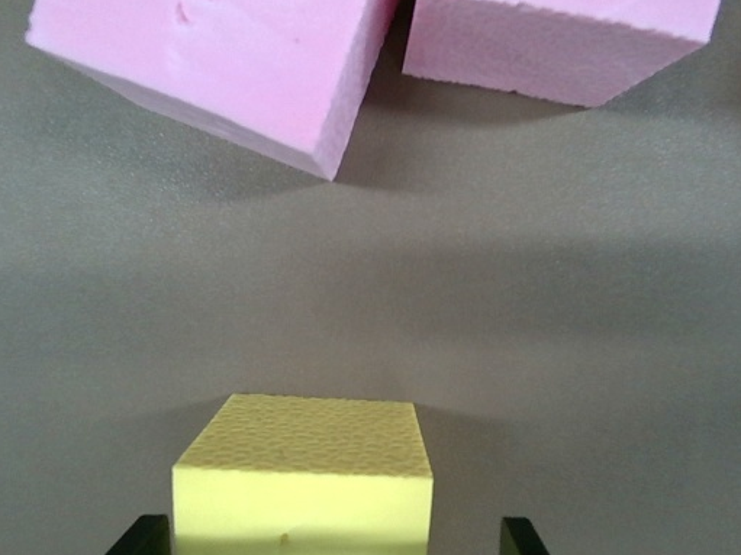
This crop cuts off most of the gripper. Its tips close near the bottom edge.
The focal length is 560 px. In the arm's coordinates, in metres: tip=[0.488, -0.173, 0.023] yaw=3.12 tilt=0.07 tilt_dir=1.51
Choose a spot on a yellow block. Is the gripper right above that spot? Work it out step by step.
Yellow block: pixel (300, 539)
Spot straight below the gripper: (334, 549)
Error right in the image ≈ -0.006 m
Error up in the image ≈ 0.019 m
Image right, in the arm's axes = (cos(yaw), sin(yaw)) = (cos(3.12), sin(3.12)) = (-1.000, 0.022)
Image up, in the arm's axes = (-sin(yaw), cos(yaw)) = (-0.022, -1.000)
Move = error right × image right + error up × image up = -0.006 × (-1.000, 0.022) + 0.019 × (-0.022, -1.000) = (0.006, -0.019) m
New position = tip + move = (0.488, -0.173) + (0.006, -0.019) = (0.494, -0.192) m
Length of the move = √(0.006² + (-0.019)²) = 0.01992 m
Lined up (within 0.02 m)? 0.01992 < 0.02, so yes
